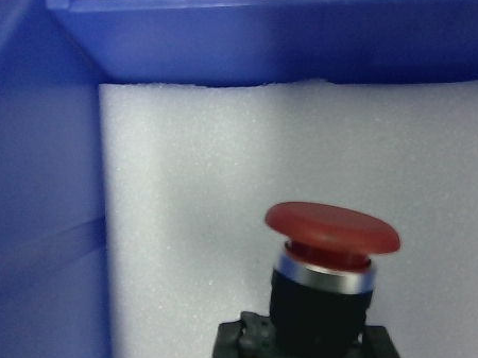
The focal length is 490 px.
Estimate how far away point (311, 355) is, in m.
0.14
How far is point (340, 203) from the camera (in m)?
0.20
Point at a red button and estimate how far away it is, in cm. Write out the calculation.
Location: (330, 237)
Edge pixels: (266, 223), (395, 250)
Span in the image = √((395 − 266)² + (250 − 223)²) = 132 px
Actual span ≈ 3.8 cm
Depth = focal length × actual span ÷ span in the image = 490 × 3.8 ÷ 132 = 14.1 cm
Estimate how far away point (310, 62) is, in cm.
18.4
